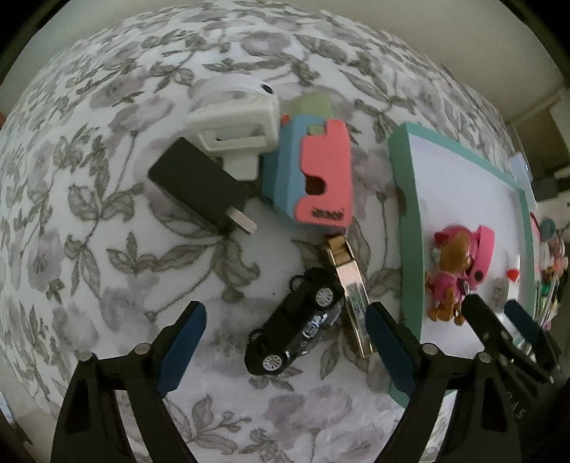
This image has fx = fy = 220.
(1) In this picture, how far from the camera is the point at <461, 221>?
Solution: about 164 mm
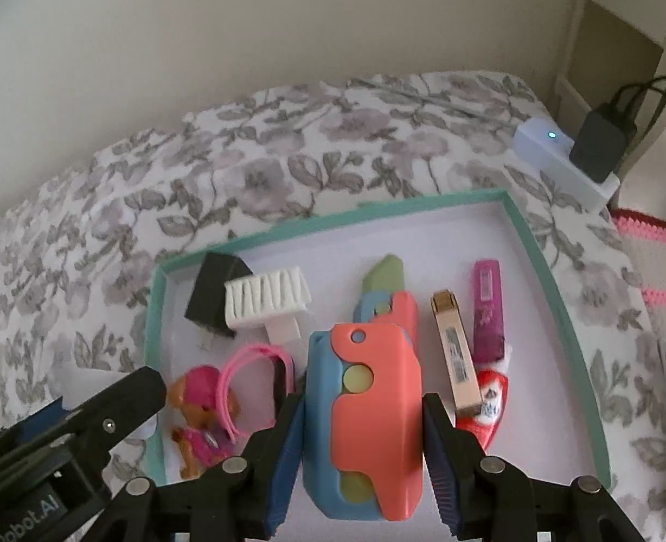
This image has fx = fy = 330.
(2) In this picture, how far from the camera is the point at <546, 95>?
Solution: about 414 mm
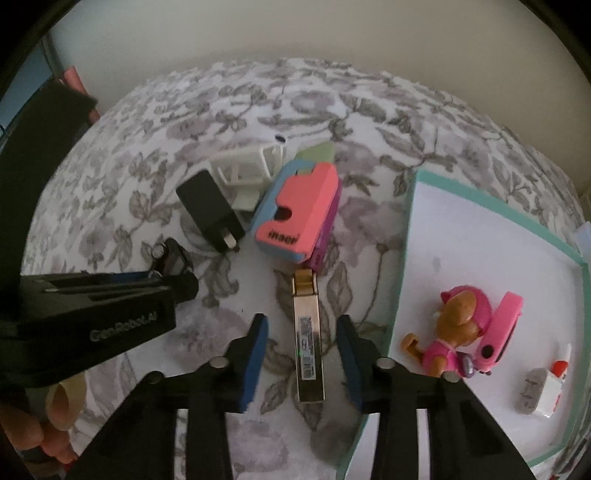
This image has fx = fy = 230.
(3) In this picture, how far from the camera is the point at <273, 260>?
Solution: about 162 mm
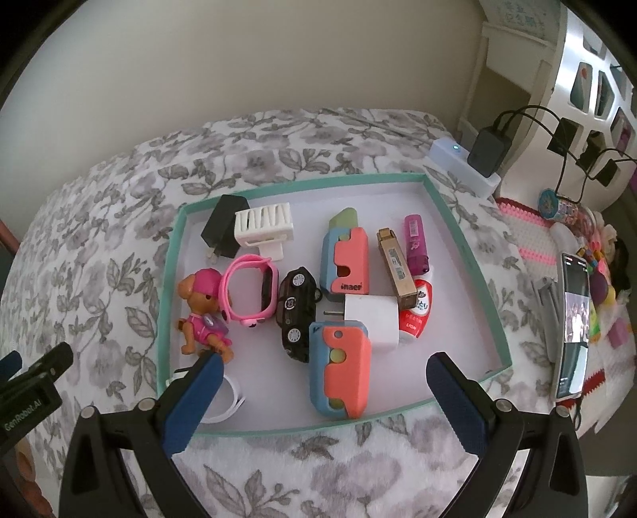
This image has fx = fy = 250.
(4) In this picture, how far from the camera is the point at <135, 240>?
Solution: about 254 mm
